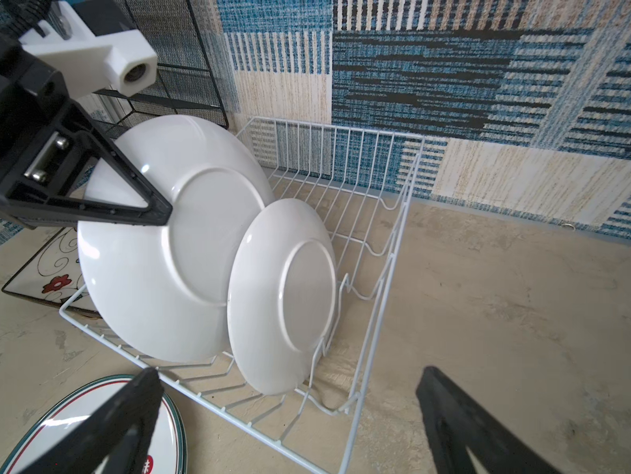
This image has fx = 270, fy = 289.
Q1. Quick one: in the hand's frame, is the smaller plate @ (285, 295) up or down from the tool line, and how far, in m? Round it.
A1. You'd move 0.07m down.

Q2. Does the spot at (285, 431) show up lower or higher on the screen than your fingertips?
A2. The spot at (285, 431) is lower in the image.

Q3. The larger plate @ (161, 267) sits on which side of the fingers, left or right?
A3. Left.

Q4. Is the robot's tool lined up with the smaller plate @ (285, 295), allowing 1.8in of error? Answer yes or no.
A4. No.

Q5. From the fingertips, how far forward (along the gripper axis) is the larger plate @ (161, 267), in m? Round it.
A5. 0.09m more.

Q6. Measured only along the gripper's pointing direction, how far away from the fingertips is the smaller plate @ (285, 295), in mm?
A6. 137mm along the approach axis.

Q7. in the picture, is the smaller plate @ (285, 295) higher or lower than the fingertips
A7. The smaller plate @ (285, 295) is higher in the picture.

